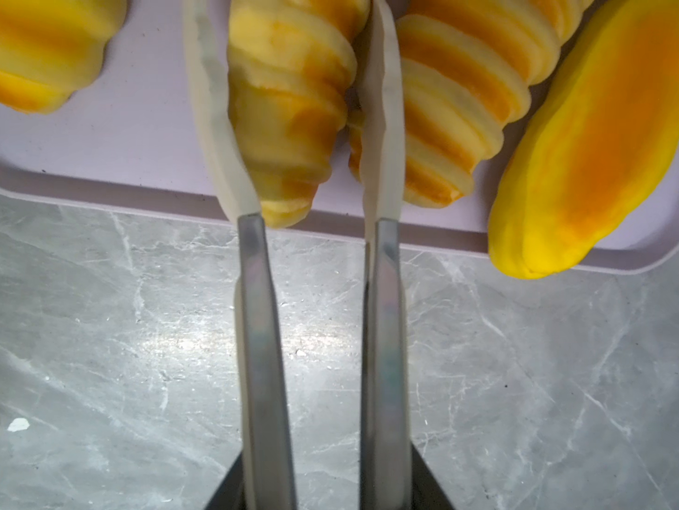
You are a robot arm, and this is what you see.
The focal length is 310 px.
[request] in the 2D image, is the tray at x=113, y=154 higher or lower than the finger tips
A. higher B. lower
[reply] A
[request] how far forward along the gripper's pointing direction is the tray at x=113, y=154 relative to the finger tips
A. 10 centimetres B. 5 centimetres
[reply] A
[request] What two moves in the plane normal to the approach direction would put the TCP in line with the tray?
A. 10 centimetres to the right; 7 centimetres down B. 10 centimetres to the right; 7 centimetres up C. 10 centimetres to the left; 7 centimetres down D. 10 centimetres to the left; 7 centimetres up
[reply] D
